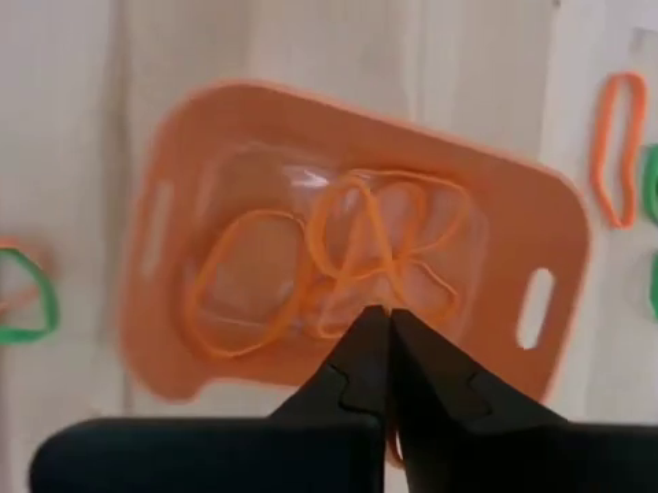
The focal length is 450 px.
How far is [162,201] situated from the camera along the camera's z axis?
0.150 m

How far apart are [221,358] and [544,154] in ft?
0.583

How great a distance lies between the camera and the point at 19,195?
17.6 centimetres

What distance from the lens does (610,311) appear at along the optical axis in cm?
23.4

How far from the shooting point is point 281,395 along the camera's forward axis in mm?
206

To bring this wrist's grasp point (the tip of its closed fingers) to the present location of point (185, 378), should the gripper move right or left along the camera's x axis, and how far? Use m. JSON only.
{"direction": "left", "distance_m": 0.064}

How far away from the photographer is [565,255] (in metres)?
0.166

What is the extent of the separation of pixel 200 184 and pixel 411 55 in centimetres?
10.8

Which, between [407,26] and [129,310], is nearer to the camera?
[129,310]

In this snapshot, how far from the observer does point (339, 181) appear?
0.195m

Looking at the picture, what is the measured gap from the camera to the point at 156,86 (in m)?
0.180

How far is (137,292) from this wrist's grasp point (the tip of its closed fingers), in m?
0.086

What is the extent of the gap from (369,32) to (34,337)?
0.184 meters

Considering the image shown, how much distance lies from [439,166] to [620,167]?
11.5 centimetres

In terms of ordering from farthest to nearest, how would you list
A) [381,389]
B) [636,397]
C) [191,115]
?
[636,397] > [191,115] > [381,389]

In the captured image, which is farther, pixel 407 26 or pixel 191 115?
pixel 407 26

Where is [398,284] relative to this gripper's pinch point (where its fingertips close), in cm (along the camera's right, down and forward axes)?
(1.6, -0.2, 9.4)

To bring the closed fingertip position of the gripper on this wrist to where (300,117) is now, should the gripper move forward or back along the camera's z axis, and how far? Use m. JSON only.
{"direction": "forward", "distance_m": 0.048}

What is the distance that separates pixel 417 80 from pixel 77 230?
0.516 ft

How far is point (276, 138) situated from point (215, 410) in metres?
0.122

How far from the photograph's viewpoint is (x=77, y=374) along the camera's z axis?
0.619 ft

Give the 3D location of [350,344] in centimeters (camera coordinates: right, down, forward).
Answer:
(0.4, 1.8, 8.2)

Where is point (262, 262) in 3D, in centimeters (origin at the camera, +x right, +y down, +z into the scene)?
(-2.8, 0.7, 19.3)

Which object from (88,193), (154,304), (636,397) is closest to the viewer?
(154,304)

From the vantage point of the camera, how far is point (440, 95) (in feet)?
0.660

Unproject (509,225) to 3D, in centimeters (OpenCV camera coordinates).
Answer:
(8.2, -1.0, 19.9)

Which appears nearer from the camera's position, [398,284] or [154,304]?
[154,304]
